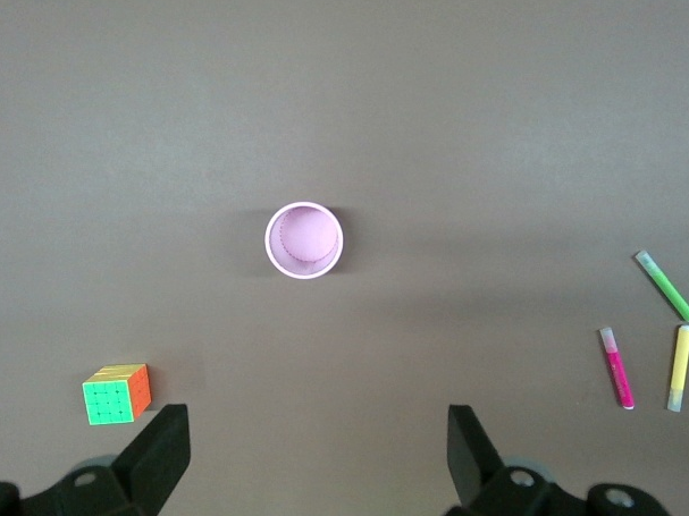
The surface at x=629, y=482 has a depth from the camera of 67 cm.
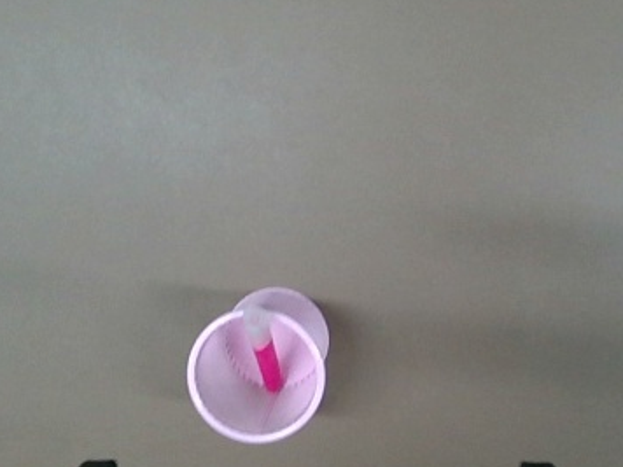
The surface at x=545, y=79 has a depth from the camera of 50 cm.
